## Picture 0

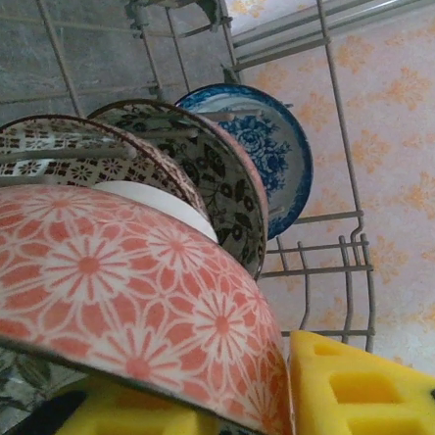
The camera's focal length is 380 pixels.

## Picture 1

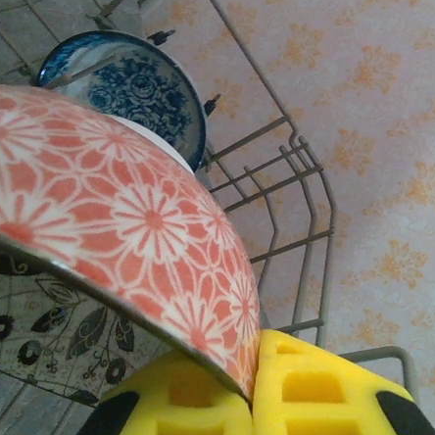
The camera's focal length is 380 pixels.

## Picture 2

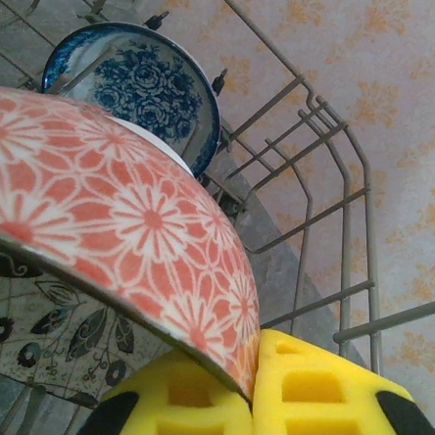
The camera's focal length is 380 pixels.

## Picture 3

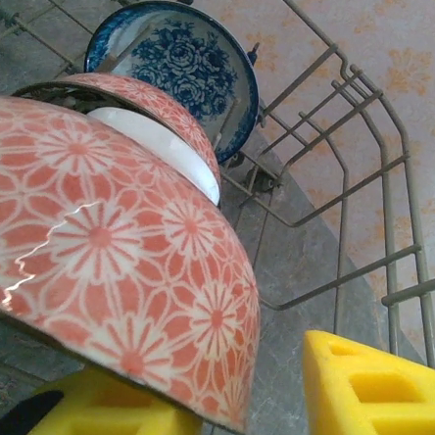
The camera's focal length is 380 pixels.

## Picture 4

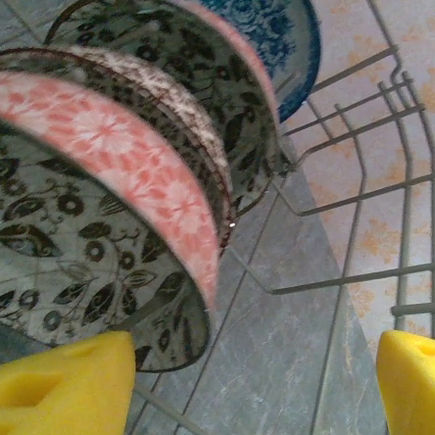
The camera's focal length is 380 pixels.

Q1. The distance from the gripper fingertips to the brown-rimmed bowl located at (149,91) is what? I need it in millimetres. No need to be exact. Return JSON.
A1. {"estimate_mm": 84}

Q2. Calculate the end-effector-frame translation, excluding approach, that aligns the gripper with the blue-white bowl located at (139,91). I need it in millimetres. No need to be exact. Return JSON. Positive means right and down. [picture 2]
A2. {"right_mm": -87, "down_mm": -24}

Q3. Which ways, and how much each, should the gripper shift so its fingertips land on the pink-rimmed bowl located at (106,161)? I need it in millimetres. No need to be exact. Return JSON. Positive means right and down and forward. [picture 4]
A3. {"right_mm": -32, "down_mm": -45, "forward_mm": 8}

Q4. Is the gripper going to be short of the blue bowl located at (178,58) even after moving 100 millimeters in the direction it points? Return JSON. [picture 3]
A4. {"estimate": true}

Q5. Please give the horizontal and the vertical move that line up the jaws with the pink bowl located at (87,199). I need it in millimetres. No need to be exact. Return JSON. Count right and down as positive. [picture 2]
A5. {"right_mm": -24, "down_mm": -50}

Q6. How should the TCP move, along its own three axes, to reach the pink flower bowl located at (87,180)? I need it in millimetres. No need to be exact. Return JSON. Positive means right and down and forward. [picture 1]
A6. {"right_mm": -25, "down_mm": -51, "forward_mm": -17}

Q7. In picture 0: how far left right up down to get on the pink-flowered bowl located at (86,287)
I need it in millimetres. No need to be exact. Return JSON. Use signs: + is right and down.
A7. {"right_mm": -27, "down_mm": -35}

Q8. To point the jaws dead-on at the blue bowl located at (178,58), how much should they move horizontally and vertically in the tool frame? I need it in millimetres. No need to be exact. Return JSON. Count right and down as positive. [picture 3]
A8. {"right_mm": -57, "down_mm": -47}

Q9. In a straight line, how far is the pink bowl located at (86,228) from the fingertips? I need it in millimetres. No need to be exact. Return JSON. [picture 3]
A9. {"estimate_mm": 54}

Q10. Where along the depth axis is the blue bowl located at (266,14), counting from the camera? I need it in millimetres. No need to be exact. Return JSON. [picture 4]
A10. {"estimate_mm": 261}

